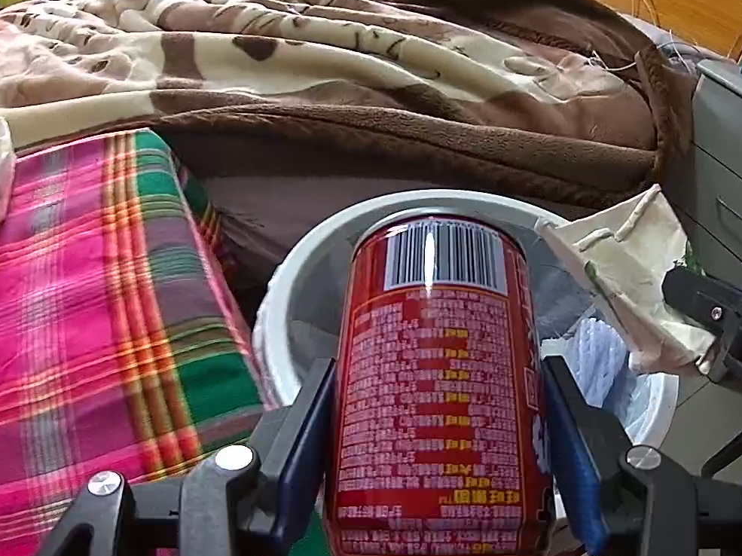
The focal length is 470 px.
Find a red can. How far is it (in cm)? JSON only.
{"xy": [437, 475], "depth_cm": 7.4}
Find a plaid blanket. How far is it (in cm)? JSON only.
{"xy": [77, 340], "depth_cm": 19.4}
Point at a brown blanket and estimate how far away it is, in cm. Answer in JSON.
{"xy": [441, 71], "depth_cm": 68.1}
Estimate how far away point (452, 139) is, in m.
0.551
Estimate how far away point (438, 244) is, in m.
0.106
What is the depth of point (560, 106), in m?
0.720
